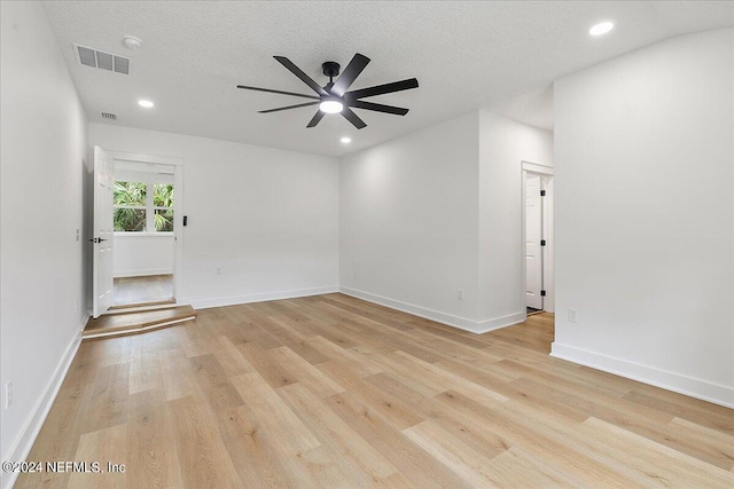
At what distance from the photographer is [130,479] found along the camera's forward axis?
62.9 inches

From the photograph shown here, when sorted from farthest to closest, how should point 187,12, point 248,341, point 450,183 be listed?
point 450,183 → point 248,341 → point 187,12

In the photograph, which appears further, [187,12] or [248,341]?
[248,341]

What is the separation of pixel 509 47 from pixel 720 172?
1742 millimetres

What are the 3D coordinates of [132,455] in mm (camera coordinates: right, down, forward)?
(-1242, 1118, 1773)

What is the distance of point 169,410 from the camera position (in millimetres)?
2227

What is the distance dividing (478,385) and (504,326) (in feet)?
6.04

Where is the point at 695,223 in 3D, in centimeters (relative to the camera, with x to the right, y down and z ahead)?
(241, -15, 246)

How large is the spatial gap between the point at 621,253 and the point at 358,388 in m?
2.46

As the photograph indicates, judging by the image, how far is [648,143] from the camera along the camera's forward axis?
2672mm

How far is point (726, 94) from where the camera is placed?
7.64ft

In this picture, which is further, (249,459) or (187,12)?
(187,12)

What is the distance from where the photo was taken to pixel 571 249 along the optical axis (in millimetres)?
3158

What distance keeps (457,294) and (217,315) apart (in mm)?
3349

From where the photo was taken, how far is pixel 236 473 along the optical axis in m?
1.65

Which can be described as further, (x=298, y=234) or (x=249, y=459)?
(x=298, y=234)

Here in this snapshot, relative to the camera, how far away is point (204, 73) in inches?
122

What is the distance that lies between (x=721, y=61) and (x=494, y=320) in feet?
9.89

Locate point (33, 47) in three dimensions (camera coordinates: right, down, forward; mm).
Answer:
(-2012, -1191, 2021)

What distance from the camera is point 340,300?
5.84 metres

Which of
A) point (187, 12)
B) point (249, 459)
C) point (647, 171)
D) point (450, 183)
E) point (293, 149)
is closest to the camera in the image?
point (249, 459)

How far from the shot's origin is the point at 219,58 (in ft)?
9.30

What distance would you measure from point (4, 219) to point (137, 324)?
2.86m
